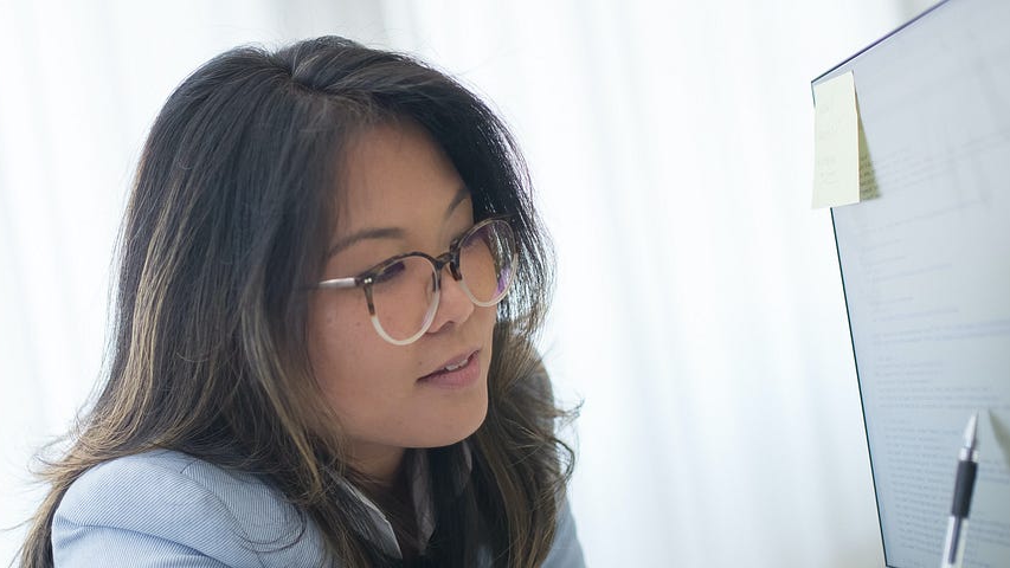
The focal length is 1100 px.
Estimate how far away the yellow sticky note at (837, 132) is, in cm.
88.9
